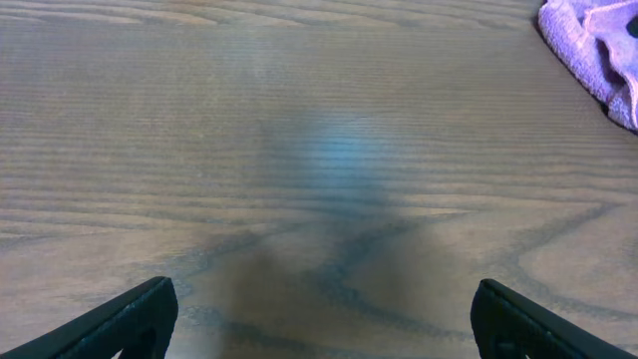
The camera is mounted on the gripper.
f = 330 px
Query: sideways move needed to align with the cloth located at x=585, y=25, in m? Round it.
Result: 0.25 m to the right
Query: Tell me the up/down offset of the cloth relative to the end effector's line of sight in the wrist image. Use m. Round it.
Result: 0.07 m up
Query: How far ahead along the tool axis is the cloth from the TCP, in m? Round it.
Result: 0.26 m
